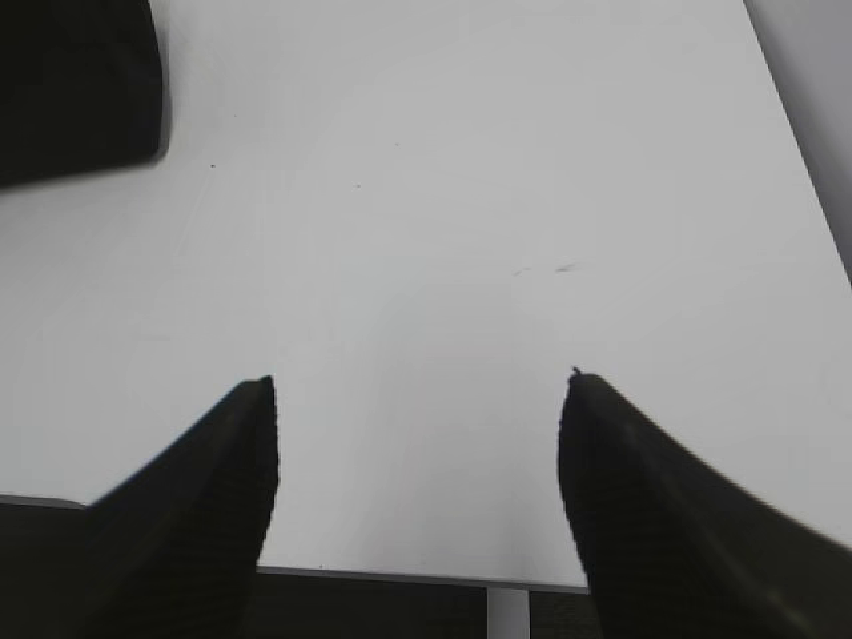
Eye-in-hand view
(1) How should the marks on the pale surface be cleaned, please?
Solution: Wipe gently with a damp cloth
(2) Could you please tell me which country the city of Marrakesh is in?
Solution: Morocco
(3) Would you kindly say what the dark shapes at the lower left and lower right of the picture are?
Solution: They are the two fingers of the gripper.
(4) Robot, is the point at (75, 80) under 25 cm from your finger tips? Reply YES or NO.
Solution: NO
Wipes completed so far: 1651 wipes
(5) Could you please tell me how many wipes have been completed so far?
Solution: 1651 wipes
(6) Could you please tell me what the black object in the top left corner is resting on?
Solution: The white tabletop
